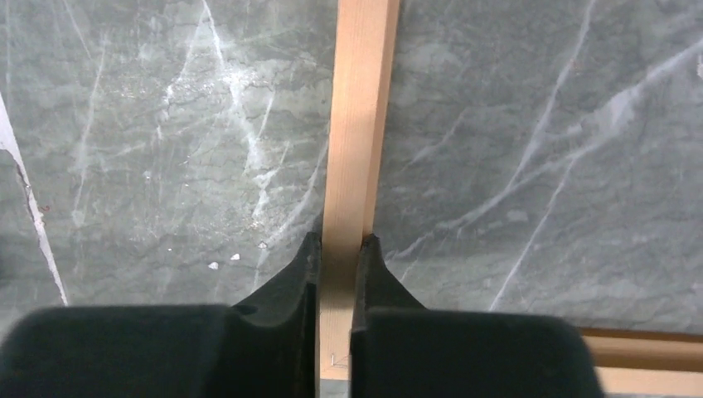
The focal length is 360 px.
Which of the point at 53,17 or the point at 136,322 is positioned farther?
the point at 53,17

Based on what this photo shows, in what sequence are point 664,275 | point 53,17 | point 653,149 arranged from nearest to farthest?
1. point 53,17
2. point 653,149
3. point 664,275

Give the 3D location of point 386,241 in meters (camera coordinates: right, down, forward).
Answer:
(0.012, 0.019, 0.155)

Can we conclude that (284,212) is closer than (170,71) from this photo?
No

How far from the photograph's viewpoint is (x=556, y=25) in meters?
0.126

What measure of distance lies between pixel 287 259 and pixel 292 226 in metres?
0.016

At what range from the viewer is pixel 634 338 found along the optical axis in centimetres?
17.6

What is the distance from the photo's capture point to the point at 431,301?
16.6cm

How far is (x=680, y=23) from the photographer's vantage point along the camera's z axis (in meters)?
0.127

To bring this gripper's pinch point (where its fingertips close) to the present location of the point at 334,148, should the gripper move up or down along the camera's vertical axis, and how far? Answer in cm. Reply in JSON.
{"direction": "up", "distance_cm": 3.7}

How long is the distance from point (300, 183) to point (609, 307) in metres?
0.157

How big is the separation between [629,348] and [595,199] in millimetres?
86

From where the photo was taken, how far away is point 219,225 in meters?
0.150

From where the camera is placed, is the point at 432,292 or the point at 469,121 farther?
the point at 432,292

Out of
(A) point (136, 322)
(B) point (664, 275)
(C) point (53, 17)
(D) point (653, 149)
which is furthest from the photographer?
(B) point (664, 275)

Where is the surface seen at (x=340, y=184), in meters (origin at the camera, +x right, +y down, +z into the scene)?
(-0.007, -0.005, 0.135)

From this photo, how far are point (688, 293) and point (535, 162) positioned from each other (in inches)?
4.23

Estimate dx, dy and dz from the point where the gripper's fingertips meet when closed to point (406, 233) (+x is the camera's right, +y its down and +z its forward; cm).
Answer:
(2.6, -0.3, 0.4)

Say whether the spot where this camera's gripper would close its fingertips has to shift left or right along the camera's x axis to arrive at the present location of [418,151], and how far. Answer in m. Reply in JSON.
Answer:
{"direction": "right", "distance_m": 0.029}

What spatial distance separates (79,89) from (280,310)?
0.119 m

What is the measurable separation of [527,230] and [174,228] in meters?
0.150

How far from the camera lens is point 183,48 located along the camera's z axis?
125mm

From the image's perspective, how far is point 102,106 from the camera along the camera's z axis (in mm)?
131

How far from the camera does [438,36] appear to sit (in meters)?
0.126

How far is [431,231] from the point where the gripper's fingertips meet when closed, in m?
0.037

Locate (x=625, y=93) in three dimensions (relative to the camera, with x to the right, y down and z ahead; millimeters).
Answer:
(101, -39, 135)

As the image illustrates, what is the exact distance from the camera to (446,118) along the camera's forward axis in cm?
13.6
